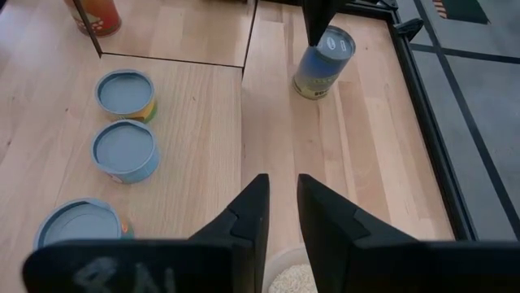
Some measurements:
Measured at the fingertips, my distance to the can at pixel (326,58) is 31.0 centimeters.
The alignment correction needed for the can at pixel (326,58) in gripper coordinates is 7.9 centimeters to the right and 4.1 centimeters up.
